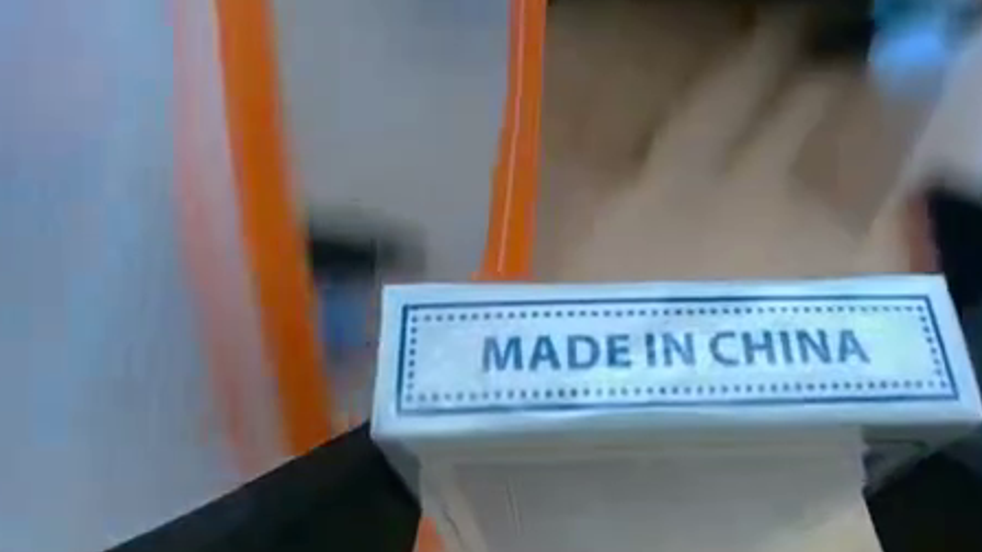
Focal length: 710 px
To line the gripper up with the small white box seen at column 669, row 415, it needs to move 0.001 metres to the right.
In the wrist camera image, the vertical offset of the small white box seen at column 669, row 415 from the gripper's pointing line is 0.021 metres up.
